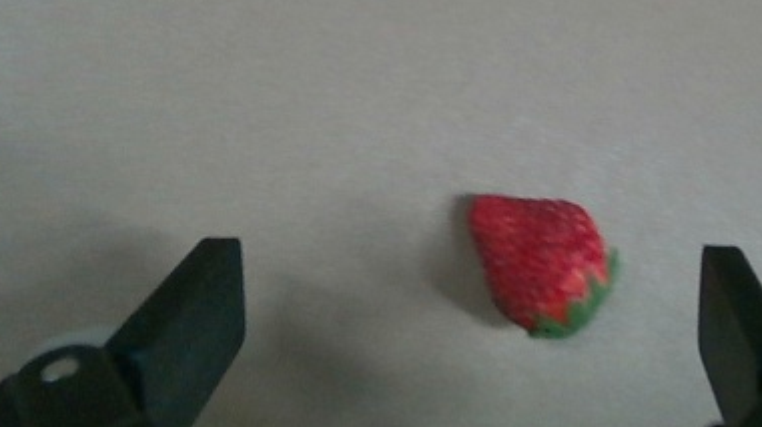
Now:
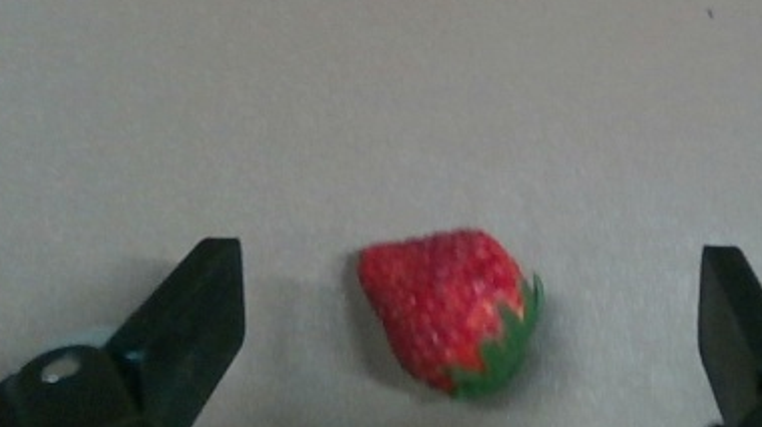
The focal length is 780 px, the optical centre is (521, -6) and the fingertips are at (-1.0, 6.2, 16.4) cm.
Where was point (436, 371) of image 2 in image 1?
[525, 315]
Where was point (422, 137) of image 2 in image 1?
[534, 104]
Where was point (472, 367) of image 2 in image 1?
[557, 320]
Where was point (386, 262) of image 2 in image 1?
[496, 214]
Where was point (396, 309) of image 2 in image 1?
[501, 258]
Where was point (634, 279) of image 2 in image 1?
[686, 262]
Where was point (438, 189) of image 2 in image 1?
[540, 154]
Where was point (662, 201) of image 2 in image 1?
[722, 200]
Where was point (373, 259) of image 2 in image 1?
[485, 209]
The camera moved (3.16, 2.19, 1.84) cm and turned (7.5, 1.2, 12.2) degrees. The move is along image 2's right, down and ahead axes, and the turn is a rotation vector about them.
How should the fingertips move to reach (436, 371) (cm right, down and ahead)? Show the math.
Same point in image 1: (525, 315)
Lens distortion: small
Corrected for the turn = (525, 315) rotated by (-7.5, -1.2, -12.2) degrees = (592, 434)
Shift in x = 592 - 436 = 156 px
Pixels from centre = 592 - 521 = 71 px
Depth = (focal length * move right - pixels from centre * move ahead) / shift = (780 * 3.16 - 71 * 1.84) / 156 = (2464.8 - 130.64) / 156 = 2334.16 / 156 = 15.0 cm
Right of the camera = (x - centre x) * depth / focal length = (436 - 521) * 15.0 / 780 = -1.6 cm
Down from the camera = (y - centre y) * depth / focal length = (371 - (-6)) * 15.0 / 780 = 7.2 cm
Offset = (right, down, depth) - fingertips = (-1.6, 7.2, 15.0) - (-1.0, 6.2, 16.4) = (-0.6, 1.0, -1.4) cm
Is that point where the fingertips would close? yes
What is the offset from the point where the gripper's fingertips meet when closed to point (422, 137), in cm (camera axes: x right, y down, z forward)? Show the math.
Same point in image 1: (534, 104)
Lens distortion: small
Corrected for the turn = (534, 104) rotated by (-7.5, -1.2, -12.2) degrees = (553, 206)
Shift in x = 553 - 422 = 131 px
Pixels from centre = 553 - 521 = 32 px
Depth = (focal length * move right - pixels from centre * move ahead) / shift = (780 * 3.16 - 32 * 1.84) / 131 = (2464.8 - 58.88) / 131 = 2405.92 / 131 = 18.4 cm
Right of the camera = (x - centre x) * depth / focal length = (422 - 521) * 18.4 / 780 = -2.3 cm
Down from the camera = (y - centre y) * depth / focal length = (137 - (-6)) * 18.4 / 780 = 3.4 cm
Offset = (right, down, depth) - fingertips = (-2.3, 3.4, 18.4) - (-1.0, 6.2, 16.4) = (-1.3, -2.8, 2.0) cm
Is that point where the fingertips would close? no
